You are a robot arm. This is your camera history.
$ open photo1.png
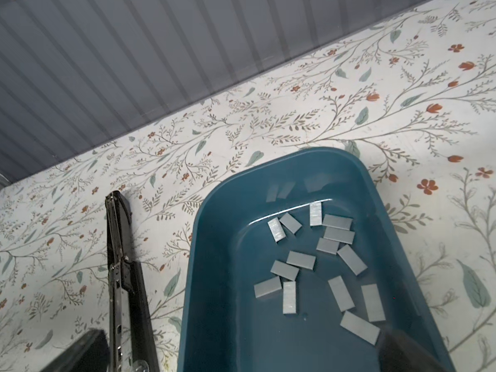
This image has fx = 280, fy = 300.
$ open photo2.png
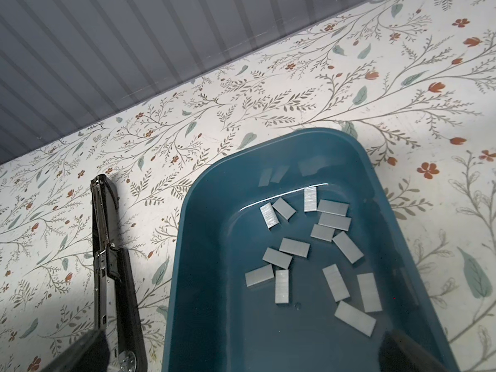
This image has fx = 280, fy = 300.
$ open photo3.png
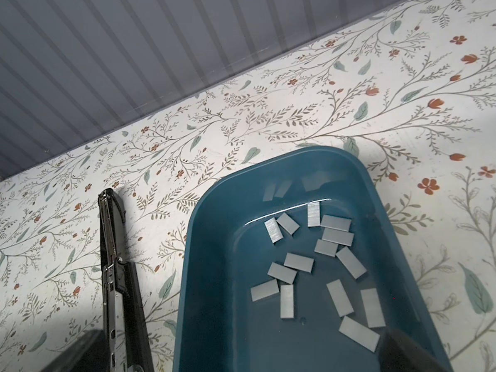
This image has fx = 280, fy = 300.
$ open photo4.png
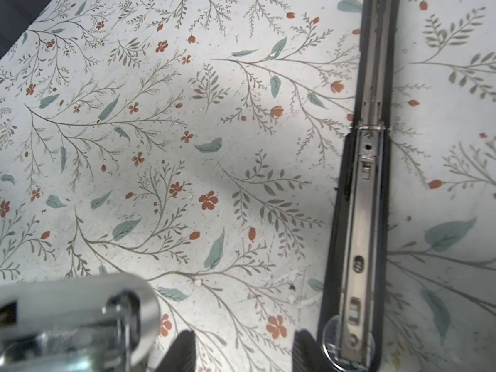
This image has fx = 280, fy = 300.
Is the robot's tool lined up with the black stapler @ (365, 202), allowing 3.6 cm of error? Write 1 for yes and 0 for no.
0
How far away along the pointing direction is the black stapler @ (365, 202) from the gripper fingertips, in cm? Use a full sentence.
The remaining forward travel before the fingers are even with the black stapler @ (365, 202) is 8.6 cm.
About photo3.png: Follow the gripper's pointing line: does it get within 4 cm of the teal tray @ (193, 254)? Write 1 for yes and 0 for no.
0
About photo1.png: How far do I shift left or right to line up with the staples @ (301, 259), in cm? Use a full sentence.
Centering the tool tip on the staples @ (301, 259) calls for a sideways translation of 5.7 cm to the right.
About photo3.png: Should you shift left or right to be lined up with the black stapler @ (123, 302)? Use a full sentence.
To reach the black stapler @ (123, 302), the hand has to go left.
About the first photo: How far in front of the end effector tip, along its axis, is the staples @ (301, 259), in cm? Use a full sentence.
The forward distance from the fingertips along the tool axis to the staples @ (301, 259) is 14.8 cm.
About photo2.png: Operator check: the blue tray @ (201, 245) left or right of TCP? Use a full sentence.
Relative to the end effector, the blue tray @ (201, 245) falls on the left.
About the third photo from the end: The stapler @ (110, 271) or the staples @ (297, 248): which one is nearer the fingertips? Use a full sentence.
Checking the stapler @ (110, 271) against the staples @ (297, 248), the one nearer my gripper is the staples.
